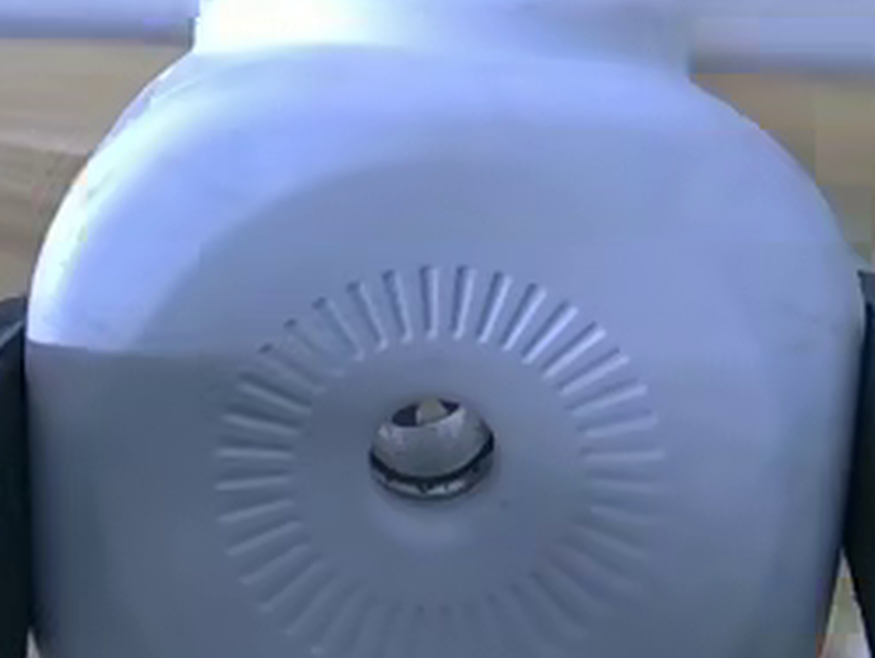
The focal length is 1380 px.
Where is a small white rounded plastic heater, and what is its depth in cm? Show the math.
Pixel: (446, 327)
Opposite edges: (54, 231), (834, 231)
Span in the image = 834 - 54 = 780 px
Real span: about 5.0 cm
Distance from the camera = focal length * real span / span in the image = 1380 * 5.0 / 780 = 8.8 cm
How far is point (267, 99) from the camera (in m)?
0.085
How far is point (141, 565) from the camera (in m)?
0.089
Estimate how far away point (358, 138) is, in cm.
8.3
